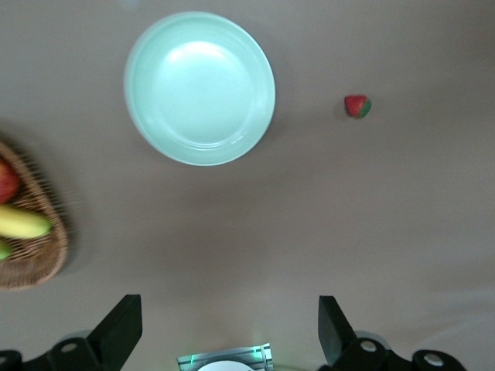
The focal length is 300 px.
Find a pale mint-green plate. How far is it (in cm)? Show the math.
Pixel: (199, 84)
Endpoints: (124, 89), (274, 89)
Size in pixels = 274 - 124 = 150 px
True size ≈ 19.7 cm
Distance = focal length * true size / size in pixels = 300 * 19.7 / 150 = 39.4 cm
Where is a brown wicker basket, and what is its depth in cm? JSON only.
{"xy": [35, 260], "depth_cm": 50.1}
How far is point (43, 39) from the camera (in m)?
0.385
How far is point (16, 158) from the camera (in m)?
0.422
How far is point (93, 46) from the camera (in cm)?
39.2
